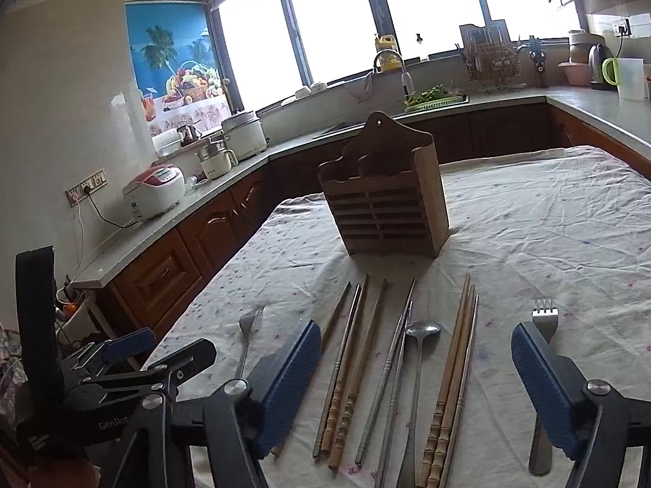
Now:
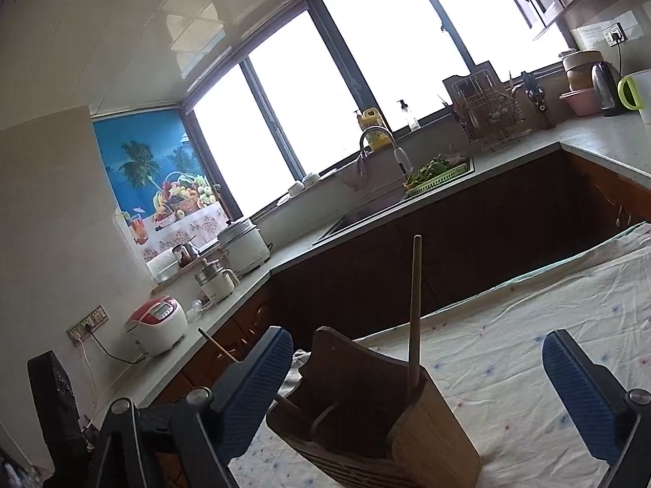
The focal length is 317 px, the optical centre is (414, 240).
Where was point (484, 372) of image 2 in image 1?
[455, 196]
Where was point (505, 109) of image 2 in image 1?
[507, 62]
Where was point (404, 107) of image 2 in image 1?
[419, 40]
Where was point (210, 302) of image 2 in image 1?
[205, 179]
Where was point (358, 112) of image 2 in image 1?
[376, 36]
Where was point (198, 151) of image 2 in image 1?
[216, 46]
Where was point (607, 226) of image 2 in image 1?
hidden
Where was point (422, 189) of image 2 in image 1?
[420, 108]
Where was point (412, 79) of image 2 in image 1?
[432, 18]
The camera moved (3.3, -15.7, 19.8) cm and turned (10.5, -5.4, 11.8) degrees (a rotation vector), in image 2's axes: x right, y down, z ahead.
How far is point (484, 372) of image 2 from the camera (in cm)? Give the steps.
Same point in image 1: (455, 196)
Lens distortion: too large to triangulate
Depth ≈ 35.5 cm
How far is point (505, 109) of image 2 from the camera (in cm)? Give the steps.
Same point in image 1: (507, 62)
Lens distortion: too large to triangulate
Depth ≈ 135.0 cm
